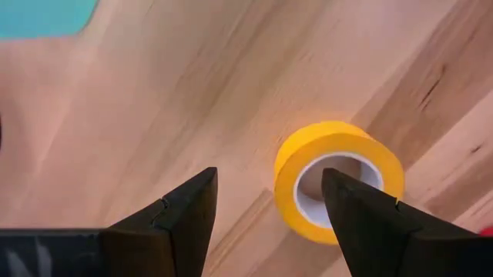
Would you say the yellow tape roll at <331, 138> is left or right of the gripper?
right

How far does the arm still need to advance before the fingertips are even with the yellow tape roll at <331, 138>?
0.4 in

